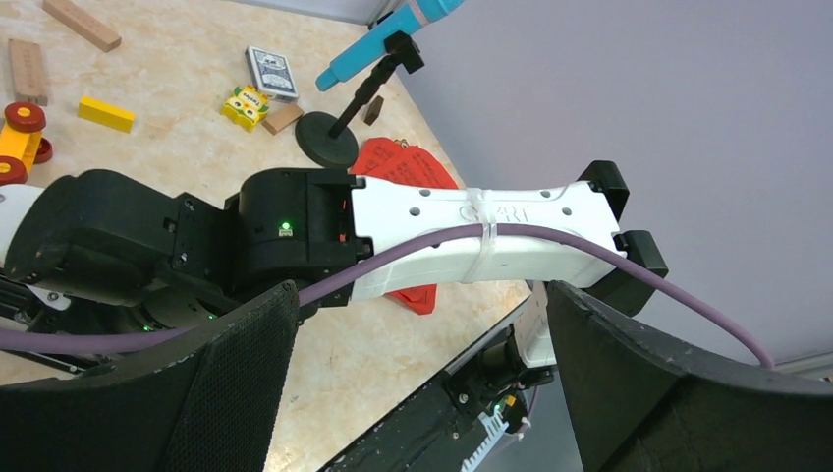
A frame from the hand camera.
### A hand reaching in from which edge of the photo is more likely to knock the yellow bar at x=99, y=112, left or right?
Left.

### With columns numbered from the left edge, is the column shift that would bring the yellow owl toy to the centre negative or positive?
Positive.

### After trading the spots of the yellow owl toy and the yellow bar, which way would the yellow owl toy have moved in the picture, right or left?
Left.

### Shove the wooden block at x=102, y=31 toward the blue microphone: does it go right or left in this picture?
Right.

### Suppose I flip the picture like a mirror. Where does the wooden block at x=102, y=31 land relative to the blue microphone: right or left?
Right.

